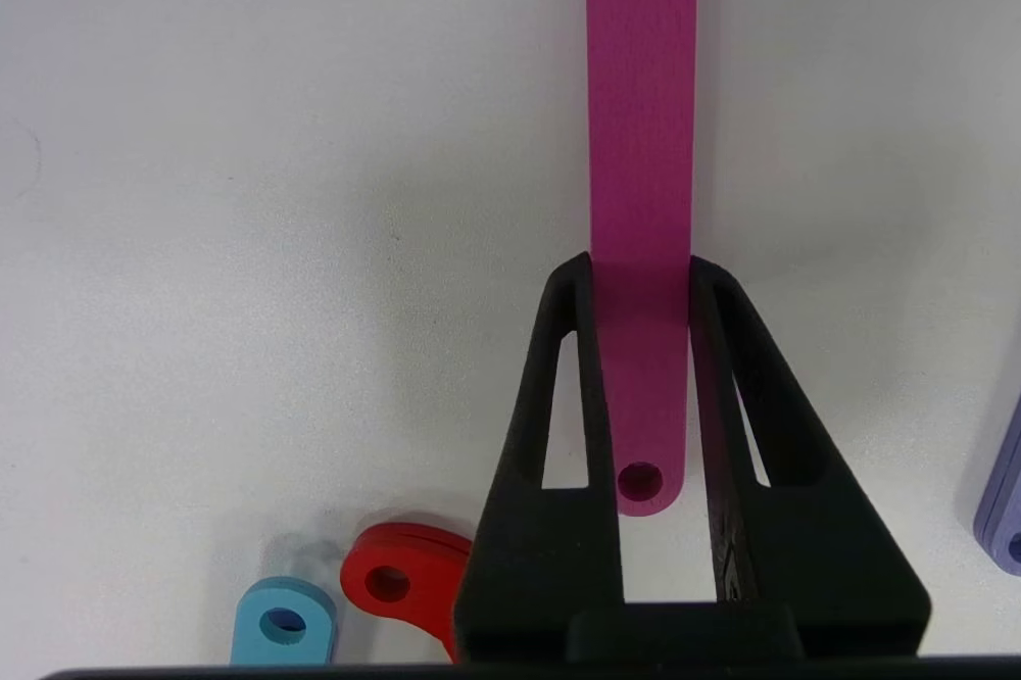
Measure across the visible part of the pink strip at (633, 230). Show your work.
Actual size ≈ 1.6 cm
Opposite edges: (591, 230), (690, 230)
Apparent size = 690 - 591 = 99 px
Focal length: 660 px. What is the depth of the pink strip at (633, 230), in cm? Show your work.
Depth = focal length · actual size / apparent size = 660 · 1.6 / 99 = 10.7 cm
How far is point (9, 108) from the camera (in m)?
0.12
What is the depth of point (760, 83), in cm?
11.9
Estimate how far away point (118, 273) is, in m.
0.13
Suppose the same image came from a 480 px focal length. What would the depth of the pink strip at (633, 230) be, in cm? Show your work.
Depth = focal length · actual size / apparent size = 480 · 1.6 / 99 = 7.8 cm
